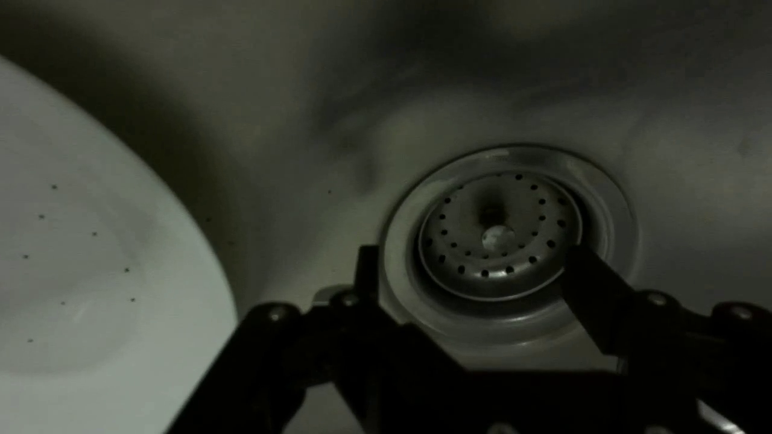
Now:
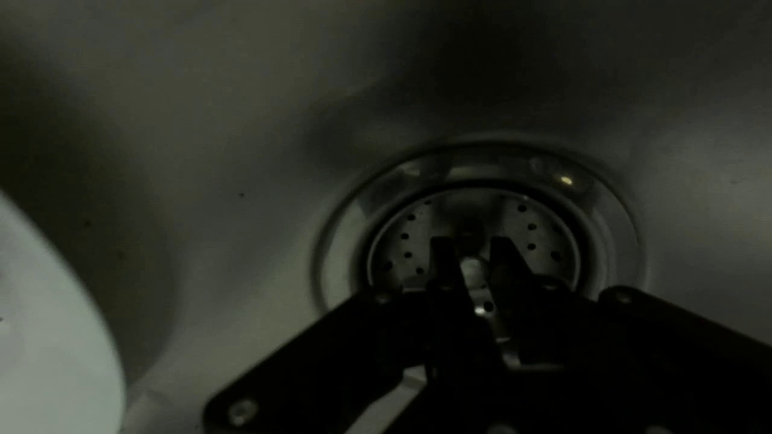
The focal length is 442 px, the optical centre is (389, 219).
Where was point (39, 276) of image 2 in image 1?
[185, 259]
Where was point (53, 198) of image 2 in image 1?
[185, 201]
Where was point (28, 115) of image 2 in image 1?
[176, 139]
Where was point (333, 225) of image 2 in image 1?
[397, 212]
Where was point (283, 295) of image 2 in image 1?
[354, 271]
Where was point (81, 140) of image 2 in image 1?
[213, 156]
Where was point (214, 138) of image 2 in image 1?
[313, 151]
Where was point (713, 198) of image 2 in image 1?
[684, 179]
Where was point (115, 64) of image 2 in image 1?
[247, 100]
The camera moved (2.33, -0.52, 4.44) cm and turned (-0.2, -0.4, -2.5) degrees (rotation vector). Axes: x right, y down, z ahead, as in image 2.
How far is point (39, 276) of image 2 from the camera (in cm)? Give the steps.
In image 1: (185, 259)
Lens distortion: small
With the camera's turn undone = (185, 259) rotated by (0.2, 0.4, 2.5) degrees = (187, 248)
Parallax in x = 187 - 39 = 148 px
Pixels from centre = 187 - 389 = -202 px
Depth = (focal length * move right - pixels from centre * move ahead) / parallax = (442 * 2.33 - (-202) * 4.44) / 148 = (1029.86 - (-896.88)) / 148 = 1926.74 / 148 = 13.0 cm
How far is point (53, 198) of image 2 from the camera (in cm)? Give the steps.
In image 1: (185, 201)
Lens distortion: small
With the camera's turn undone = (185, 201) rotated by (0.2, 0.4, 2.5) degrees = (190, 191)
Parallax in x = 190 - 53 = 137 px
Pixels from centre = 190 - 389 = -199 px
Depth = (focal length * move right - pixels from centre * move ahead) / parallax = (442 * 2.33 - (-199) * 4.44) / 137 = (1029.86 - (-883.56)) / 137 = 1913.42 / 137 = 14.0 cm
